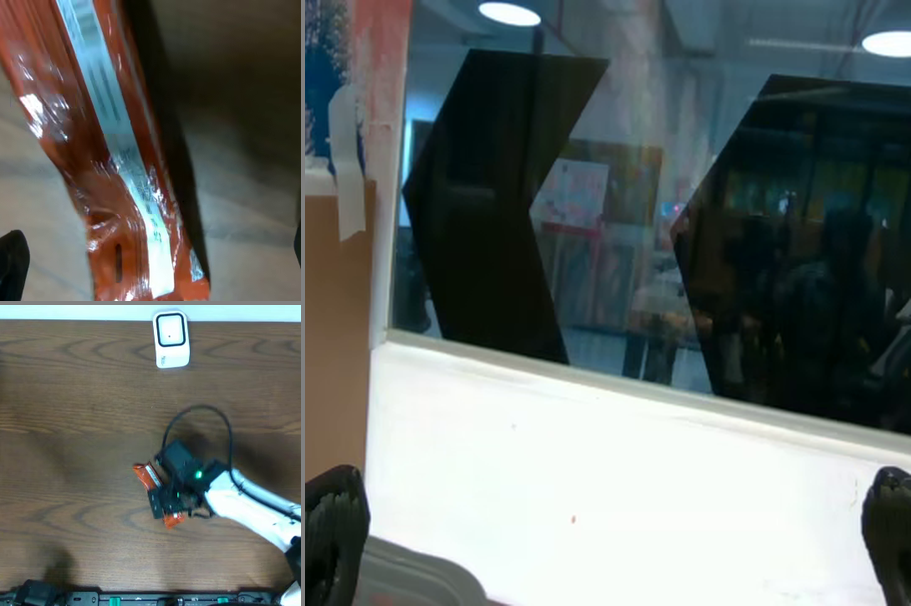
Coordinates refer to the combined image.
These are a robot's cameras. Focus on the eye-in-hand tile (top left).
The orange packet near column 102, row 143 — how far ahead of the fingertips along the approach axis? around 0.013 meters
If I want the fingers aimed exactly at the orange packet near column 102, row 143, how do I shift them without going forward? 0.018 meters left, then 0.034 meters up
